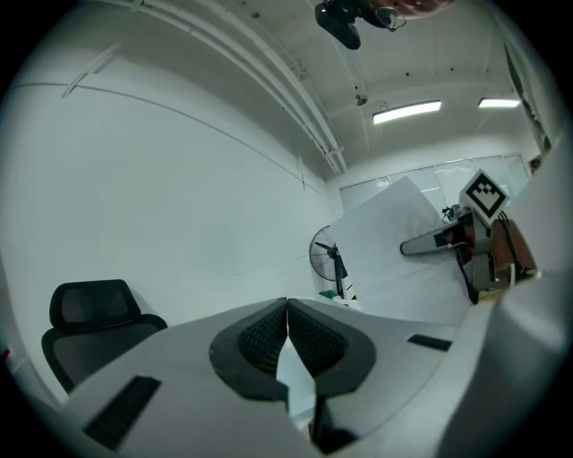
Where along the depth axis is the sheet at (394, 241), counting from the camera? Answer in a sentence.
From where the picture was taken, the sheet at (394, 241) is about 21.1 centimetres away.

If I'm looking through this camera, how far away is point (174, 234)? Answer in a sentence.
Looking through the camera, point (174, 234) is about 57.1 centimetres away.

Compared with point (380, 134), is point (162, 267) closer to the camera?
yes

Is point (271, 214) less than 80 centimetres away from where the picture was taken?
no

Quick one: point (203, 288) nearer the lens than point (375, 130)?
yes

